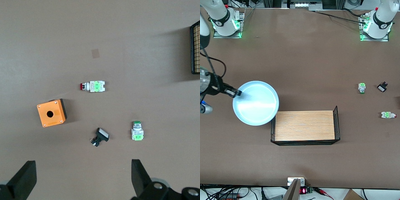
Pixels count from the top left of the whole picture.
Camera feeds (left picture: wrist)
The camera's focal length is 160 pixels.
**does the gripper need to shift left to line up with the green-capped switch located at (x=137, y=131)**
No.

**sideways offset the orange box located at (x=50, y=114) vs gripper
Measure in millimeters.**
left: 135

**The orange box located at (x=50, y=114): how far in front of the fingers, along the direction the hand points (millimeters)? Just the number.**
367

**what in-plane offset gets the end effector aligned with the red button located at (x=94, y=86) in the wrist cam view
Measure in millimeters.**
right: 9, up: 80

